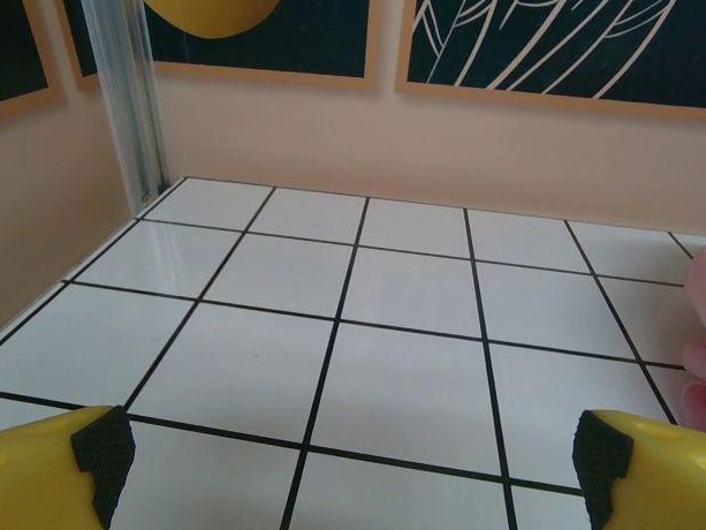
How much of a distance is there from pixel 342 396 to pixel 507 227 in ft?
0.86

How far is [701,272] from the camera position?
0.936 ft

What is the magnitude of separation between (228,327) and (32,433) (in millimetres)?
225

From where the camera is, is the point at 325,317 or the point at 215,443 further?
the point at 325,317

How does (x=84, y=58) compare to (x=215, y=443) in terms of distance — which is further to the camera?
(x=84, y=58)

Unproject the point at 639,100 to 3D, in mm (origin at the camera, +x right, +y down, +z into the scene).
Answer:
(263, -151, 419)

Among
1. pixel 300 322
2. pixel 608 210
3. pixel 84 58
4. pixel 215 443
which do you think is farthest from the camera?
pixel 608 210

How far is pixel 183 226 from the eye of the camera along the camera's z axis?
0.41 meters

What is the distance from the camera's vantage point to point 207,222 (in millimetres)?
413

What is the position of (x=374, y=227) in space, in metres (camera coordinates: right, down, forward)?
(0.020, -0.035, 0.424)

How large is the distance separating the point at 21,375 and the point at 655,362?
0.39 metres

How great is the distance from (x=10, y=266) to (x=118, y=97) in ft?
0.64

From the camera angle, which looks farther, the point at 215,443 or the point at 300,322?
the point at 300,322

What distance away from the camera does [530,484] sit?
0.22 meters

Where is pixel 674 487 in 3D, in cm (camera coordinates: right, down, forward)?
(4.8, 3.4, 6.9)

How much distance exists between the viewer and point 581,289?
0.36 meters

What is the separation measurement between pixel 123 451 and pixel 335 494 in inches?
5.54

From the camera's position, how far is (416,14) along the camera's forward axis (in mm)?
407

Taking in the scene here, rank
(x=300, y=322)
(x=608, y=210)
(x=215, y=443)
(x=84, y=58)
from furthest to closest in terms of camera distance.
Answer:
(x=608, y=210) > (x=84, y=58) > (x=300, y=322) > (x=215, y=443)

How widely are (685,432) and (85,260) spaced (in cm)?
38.5

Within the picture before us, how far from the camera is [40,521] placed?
0.222 feet

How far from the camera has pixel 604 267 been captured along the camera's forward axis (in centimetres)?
38.9

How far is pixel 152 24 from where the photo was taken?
1.436ft
